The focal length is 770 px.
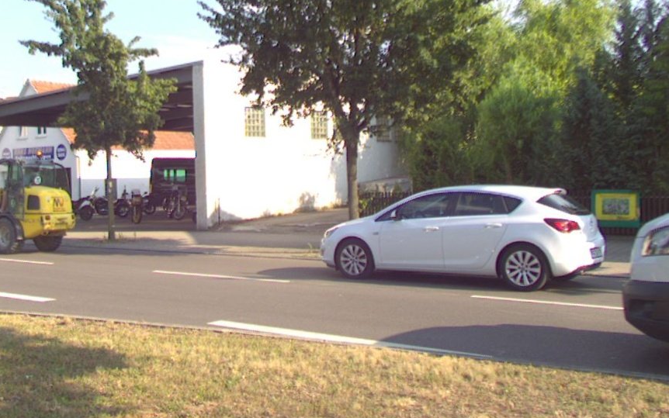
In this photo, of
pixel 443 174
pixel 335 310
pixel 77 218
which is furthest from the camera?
pixel 443 174

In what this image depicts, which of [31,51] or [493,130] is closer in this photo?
[31,51]

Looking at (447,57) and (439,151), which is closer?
(447,57)

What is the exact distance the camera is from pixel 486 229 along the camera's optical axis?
11.4 metres

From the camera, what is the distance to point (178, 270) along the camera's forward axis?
48.4ft

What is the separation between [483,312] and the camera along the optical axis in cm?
946

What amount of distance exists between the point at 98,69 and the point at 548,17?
1612 cm

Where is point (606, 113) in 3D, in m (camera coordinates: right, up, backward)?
(6.10, 2.13, -18.84)

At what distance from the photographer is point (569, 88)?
2341 centimetres

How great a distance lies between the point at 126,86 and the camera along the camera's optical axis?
21629 millimetres

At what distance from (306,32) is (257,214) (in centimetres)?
1024

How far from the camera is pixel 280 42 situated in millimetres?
16769

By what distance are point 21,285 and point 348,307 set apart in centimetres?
554

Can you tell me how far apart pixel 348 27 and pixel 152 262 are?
6.35 m

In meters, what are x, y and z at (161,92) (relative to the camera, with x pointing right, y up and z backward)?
(-4.75, 3.13, -20.91)

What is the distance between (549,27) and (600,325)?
22.1 meters

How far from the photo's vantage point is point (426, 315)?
9205mm

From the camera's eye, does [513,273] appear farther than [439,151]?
No

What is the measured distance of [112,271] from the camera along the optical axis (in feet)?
46.7

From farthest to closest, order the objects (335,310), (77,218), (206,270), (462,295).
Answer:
(77,218), (206,270), (462,295), (335,310)

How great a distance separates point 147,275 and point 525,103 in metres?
14.7

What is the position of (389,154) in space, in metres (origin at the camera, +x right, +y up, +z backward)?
(2.11, 2.10, -31.54)

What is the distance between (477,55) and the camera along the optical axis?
600 inches
